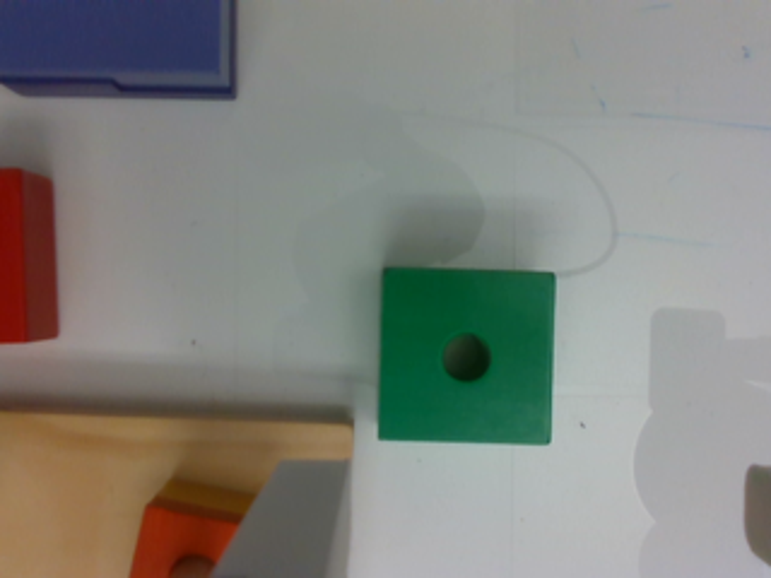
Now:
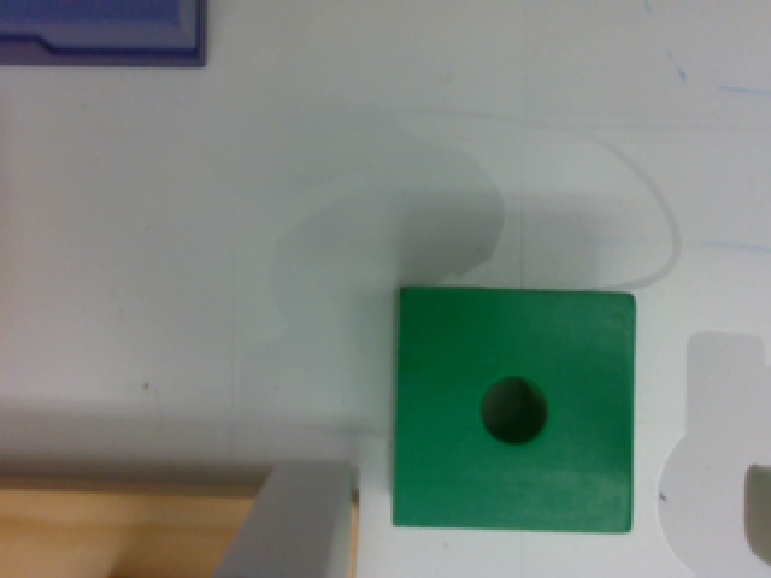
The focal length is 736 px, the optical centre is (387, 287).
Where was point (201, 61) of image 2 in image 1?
[233, 95]
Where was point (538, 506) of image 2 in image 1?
[483, 426]
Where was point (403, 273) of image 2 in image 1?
[389, 258]
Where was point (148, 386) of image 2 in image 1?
[195, 342]
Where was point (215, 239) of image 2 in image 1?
[244, 231]
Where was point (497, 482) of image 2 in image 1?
[453, 409]
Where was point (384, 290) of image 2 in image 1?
[373, 269]
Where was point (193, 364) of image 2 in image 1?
[229, 326]
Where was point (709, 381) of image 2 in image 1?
[618, 338]
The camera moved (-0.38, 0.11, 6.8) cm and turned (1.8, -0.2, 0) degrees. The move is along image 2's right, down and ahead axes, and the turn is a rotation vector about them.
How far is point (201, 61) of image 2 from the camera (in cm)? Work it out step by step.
In image 1: (233, 95)
Lens distortion: small
With the camera's turn undone = (233, 95) rotated by (-1.8, 0.2, 0) degrees = (237, 120)
Disparity in y = 120 - 61 = 59 px
Pixels from centre = 120 - 287 = -167 px
Depth = (focal length · move down - pixels from centre · move ahead) / disparity = (736 · 0.11 - (-167) · 6.8) / 59 = (80.96 - (-1135.6)) / 59 = 1216.56 / 59 = 20.6 cm
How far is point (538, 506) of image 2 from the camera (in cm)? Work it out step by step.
In image 1: (483, 426)
Lens distortion: small
With the camera's turn undone = (483, 426) rotated by (-1.8, 0.2, 0) degrees = (486, 450)
Disparity in y = 450 - 506 = -56 px
Pixels from centre = 450 - 287 = 163 px
Depth = (focal length · move down - pixels from centre · move ahead) / disparity = (736 · 0.11 - 163 · 6.8) / (-56) = (80.96 - 1108.4) / (-56) = -1027.44 / (-56) = 18.3 cm
